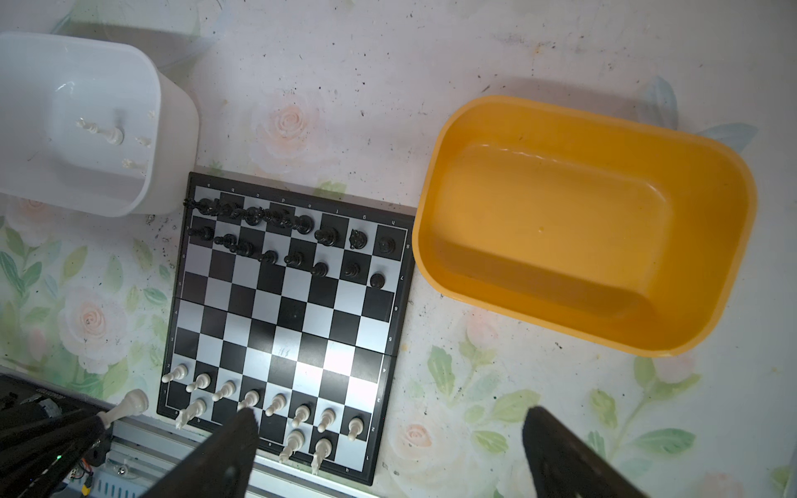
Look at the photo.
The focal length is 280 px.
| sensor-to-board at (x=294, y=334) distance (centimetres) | 32 |
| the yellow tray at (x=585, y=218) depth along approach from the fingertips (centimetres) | 21 |
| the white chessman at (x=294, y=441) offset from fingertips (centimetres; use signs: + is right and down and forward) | [-10, 22, 13] |
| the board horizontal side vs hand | left |
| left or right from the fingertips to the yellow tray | right |
